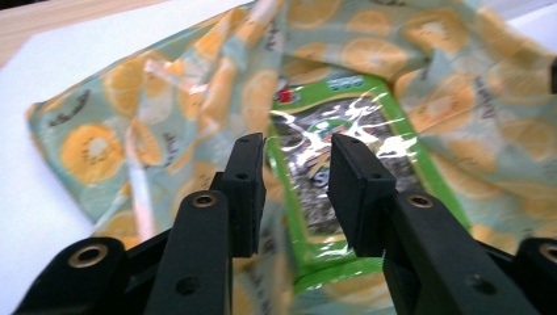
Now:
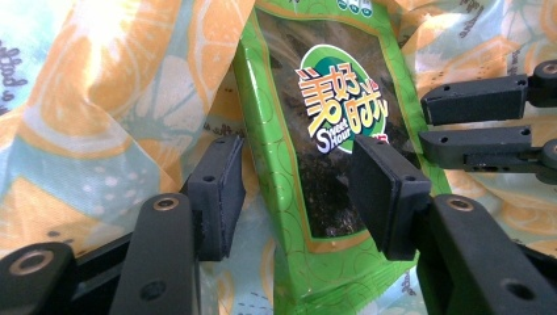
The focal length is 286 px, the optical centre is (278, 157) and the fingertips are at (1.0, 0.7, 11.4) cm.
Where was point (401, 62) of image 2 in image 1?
[396, 107]
